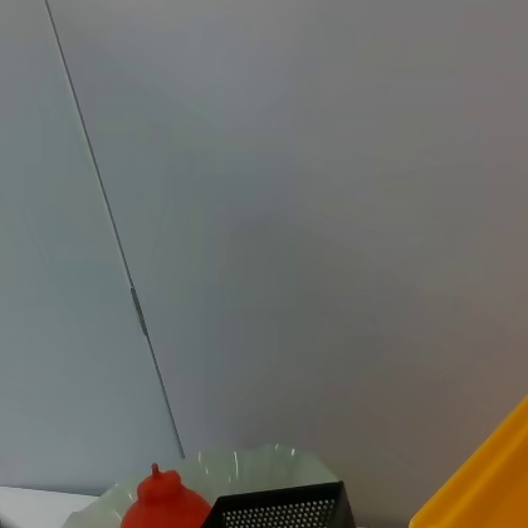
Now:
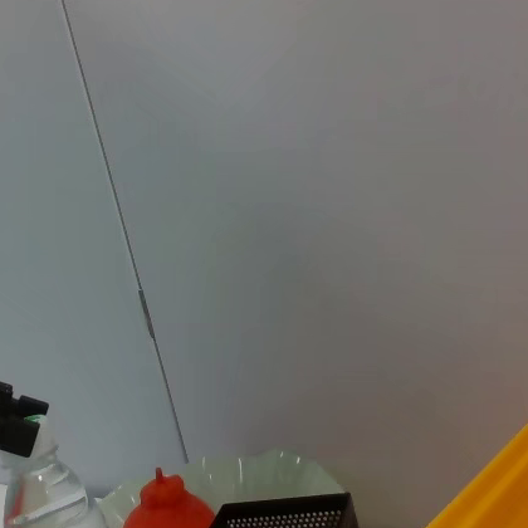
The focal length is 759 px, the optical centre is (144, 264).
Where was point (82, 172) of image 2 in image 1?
[70, 172]
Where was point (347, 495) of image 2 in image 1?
[340, 484]
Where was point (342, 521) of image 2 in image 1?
[336, 509]
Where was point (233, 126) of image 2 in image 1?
[219, 122]
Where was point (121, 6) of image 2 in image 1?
[104, 6]
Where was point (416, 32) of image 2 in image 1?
[397, 24]
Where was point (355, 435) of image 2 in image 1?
[348, 425]
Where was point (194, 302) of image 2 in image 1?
[185, 298]
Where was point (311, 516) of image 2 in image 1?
[305, 505]
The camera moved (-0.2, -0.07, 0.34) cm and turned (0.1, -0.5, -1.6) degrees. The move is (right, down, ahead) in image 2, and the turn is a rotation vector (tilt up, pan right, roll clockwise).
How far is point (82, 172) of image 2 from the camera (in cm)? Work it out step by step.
Match in image 1: (70, 172)
Lens distortion: small
Corrected for the turn = (70, 172) rotated by (-0.1, 0.5, 1.6) degrees = (79, 171)
Parallax in x = 79 - 82 = -3 px, too small to triangulate
Depth by eye ≈ 73.4 cm
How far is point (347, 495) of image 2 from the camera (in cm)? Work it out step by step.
Match in image 1: (340, 484)
Lens distortion: small
Corrected for the turn = (340, 484) rotated by (-0.1, 0.5, 1.6) degrees = (341, 491)
Parallax in x = 341 - 347 = -6 px, too small to triangulate
Depth by eye ≈ 39.6 cm
